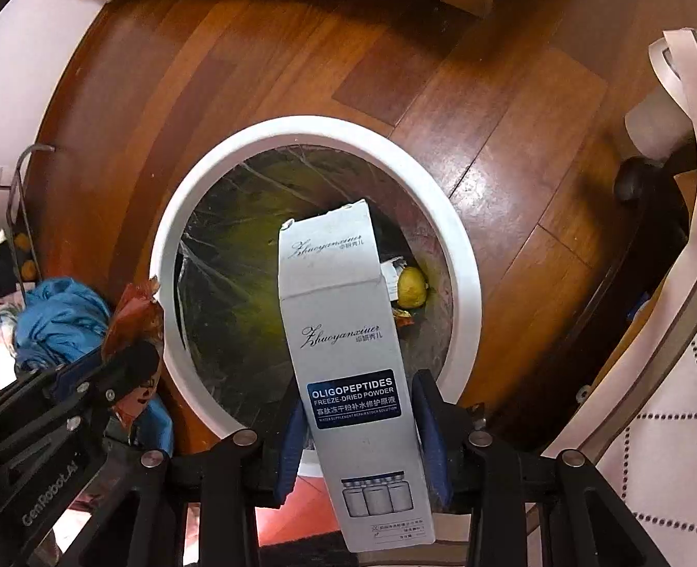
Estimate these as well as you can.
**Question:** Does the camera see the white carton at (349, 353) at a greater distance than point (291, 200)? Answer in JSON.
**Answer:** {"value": false}

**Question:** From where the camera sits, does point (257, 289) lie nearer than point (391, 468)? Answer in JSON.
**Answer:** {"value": false}

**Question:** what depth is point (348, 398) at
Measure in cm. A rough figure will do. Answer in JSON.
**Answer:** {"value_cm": 9}

